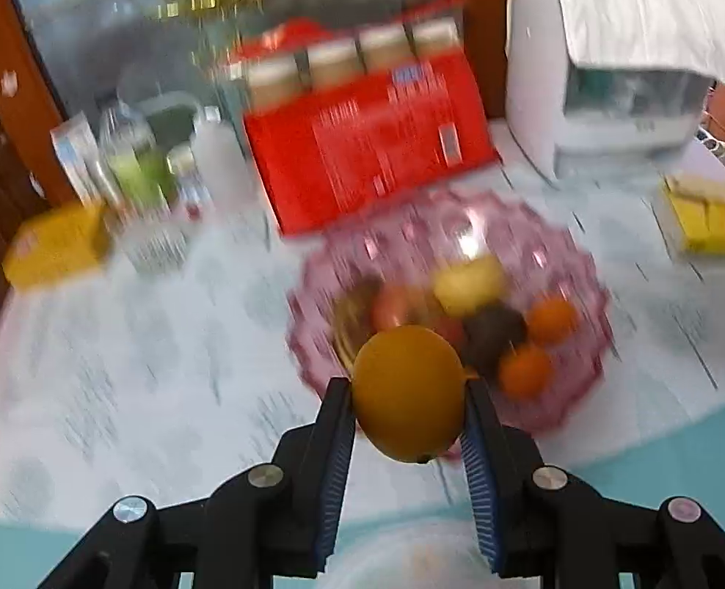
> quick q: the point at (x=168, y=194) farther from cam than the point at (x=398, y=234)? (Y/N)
Y.
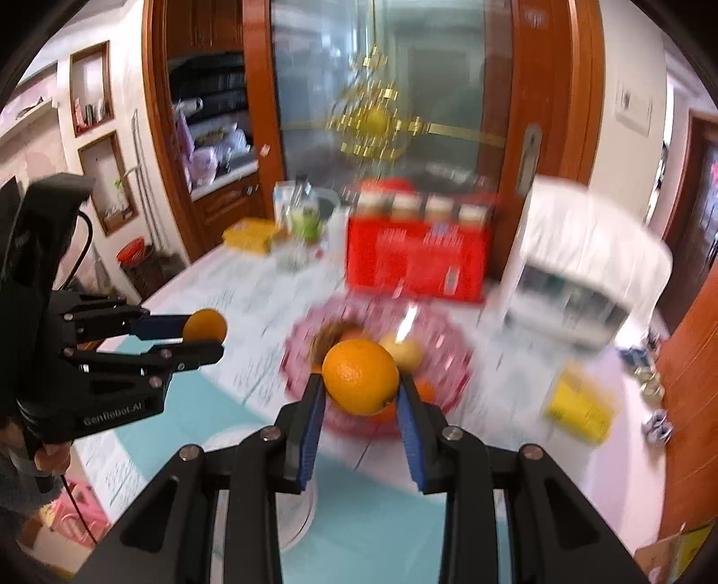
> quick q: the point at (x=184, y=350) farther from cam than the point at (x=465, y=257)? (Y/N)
N.
